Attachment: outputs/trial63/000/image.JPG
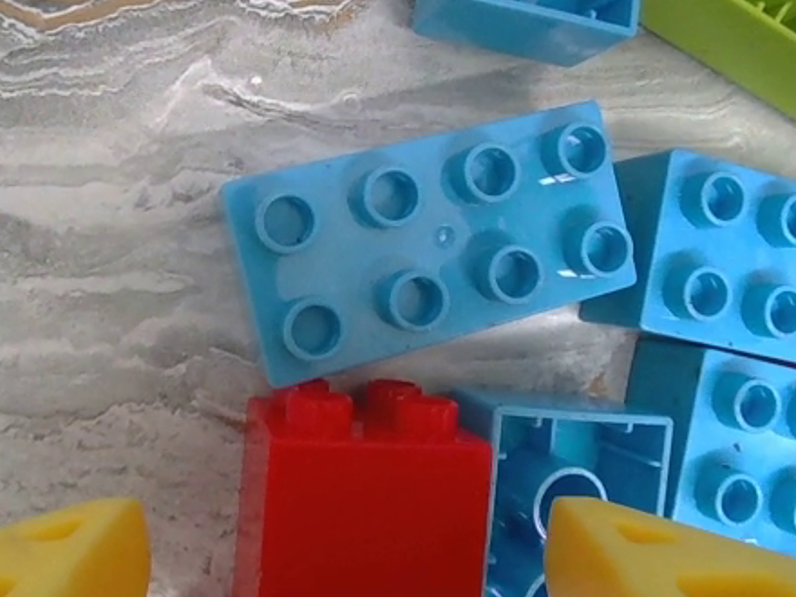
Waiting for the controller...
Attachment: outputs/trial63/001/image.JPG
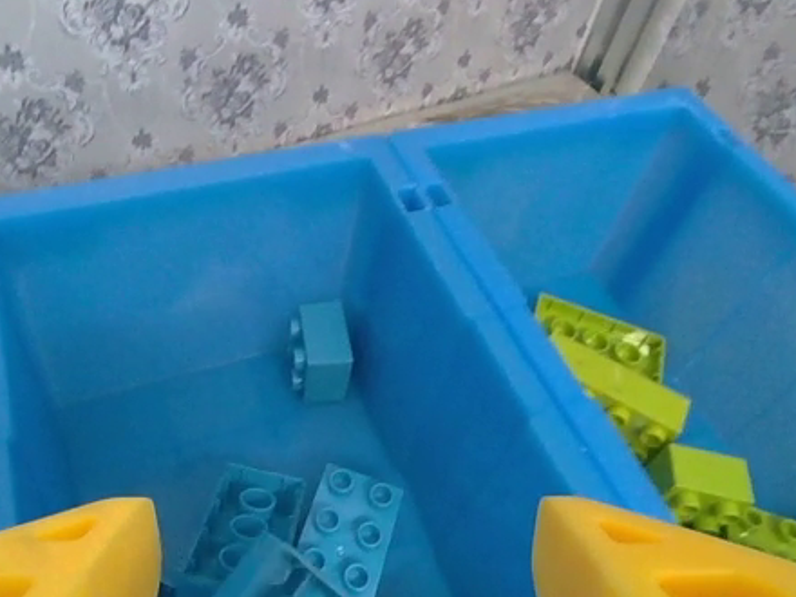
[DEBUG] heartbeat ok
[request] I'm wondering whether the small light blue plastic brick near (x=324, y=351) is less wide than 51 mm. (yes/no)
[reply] Yes.
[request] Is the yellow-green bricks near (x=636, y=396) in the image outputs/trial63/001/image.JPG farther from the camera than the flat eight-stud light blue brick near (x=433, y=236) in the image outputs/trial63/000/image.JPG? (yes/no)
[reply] Yes.
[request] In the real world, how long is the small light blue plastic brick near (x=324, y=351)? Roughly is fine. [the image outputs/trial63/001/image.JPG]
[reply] 44 mm.
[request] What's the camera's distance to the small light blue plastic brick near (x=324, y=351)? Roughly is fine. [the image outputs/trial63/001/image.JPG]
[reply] 297 mm.
